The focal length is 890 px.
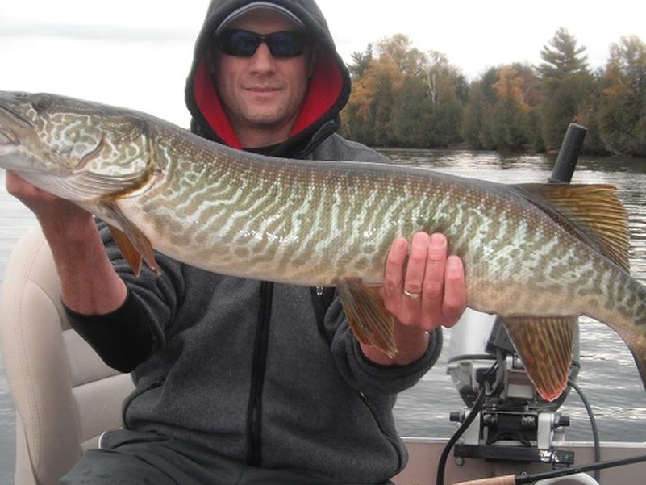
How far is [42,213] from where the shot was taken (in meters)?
2.41

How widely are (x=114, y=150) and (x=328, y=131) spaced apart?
1.23 metres

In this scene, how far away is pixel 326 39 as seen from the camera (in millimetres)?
3448

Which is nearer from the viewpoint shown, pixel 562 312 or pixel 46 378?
pixel 562 312

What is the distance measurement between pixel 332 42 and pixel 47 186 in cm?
155

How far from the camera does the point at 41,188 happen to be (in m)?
2.33

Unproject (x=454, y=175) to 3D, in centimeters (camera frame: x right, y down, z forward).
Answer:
(37, -19, 251)

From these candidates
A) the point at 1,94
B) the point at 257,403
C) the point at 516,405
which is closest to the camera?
the point at 1,94

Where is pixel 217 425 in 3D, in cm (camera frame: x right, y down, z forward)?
(-34, 58, 282)

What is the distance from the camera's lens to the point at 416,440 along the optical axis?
399cm

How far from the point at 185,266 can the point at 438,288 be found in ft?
3.36

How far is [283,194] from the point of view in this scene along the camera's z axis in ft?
7.95

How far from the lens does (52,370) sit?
3.08m

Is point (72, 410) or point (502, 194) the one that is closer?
point (502, 194)

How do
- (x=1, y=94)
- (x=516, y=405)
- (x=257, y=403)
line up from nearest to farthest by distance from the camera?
(x=1, y=94) < (x=257, y=403) < (x=516, y=405)

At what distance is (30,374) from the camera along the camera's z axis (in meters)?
3.00

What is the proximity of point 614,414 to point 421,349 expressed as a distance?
14.9 ft

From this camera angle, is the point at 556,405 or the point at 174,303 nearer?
the point at 174,303

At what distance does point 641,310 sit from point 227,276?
1.34m

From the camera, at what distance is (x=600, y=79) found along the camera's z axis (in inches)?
2429

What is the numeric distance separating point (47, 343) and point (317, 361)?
948 millimetres

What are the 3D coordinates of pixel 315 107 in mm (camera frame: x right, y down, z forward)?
(-29, -533, 3516)

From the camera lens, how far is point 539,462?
3634 mm
